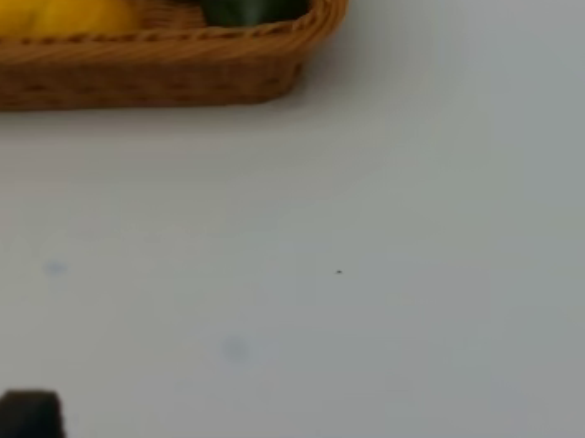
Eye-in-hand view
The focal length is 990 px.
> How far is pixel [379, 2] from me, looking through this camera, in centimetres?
Roughly 57.0 cm
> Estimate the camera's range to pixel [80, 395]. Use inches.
Roughly 16.2 in
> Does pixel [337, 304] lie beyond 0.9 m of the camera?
No
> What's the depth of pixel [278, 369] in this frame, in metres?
Roughly 0.409 m
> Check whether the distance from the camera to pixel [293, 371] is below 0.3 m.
No
